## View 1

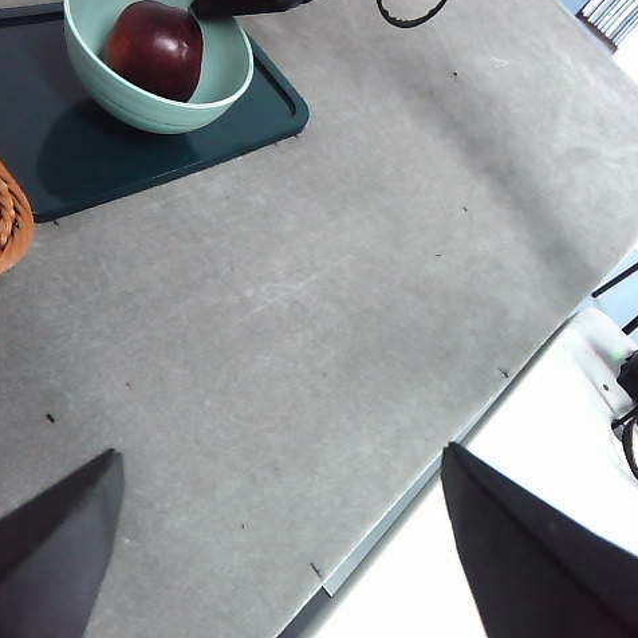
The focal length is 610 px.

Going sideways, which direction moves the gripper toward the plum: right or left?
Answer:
left
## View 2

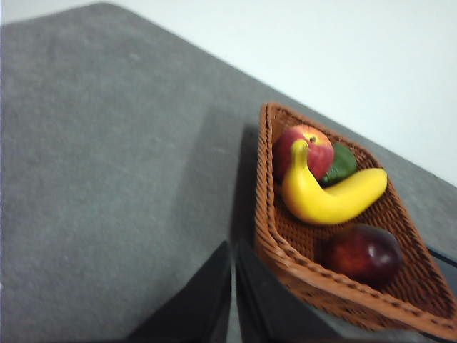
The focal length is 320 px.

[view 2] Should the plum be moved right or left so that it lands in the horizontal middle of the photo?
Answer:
left
